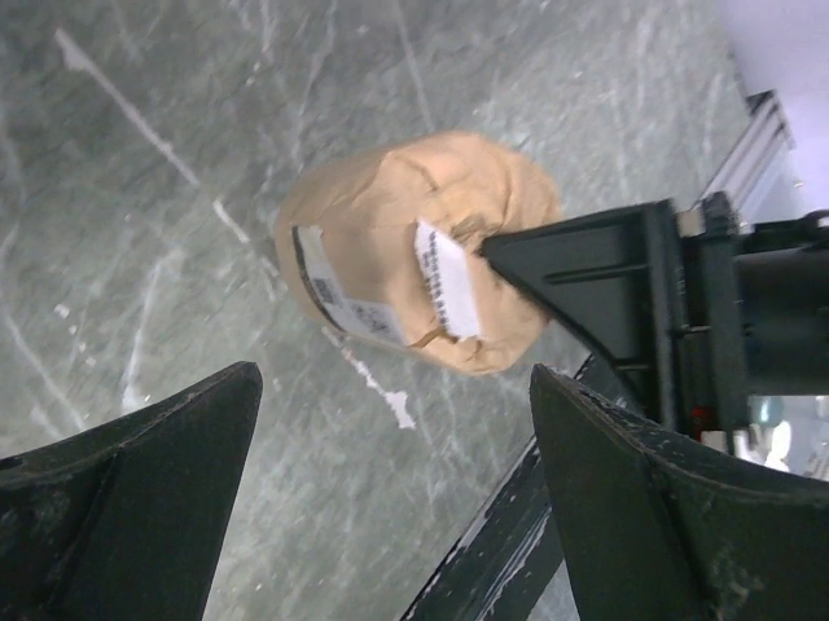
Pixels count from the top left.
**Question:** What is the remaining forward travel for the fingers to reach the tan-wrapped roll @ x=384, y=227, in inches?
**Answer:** Around 2.8 in to go.

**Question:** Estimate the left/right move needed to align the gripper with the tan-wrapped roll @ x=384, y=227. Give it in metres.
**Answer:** Estimate: 0.014 m to the left.

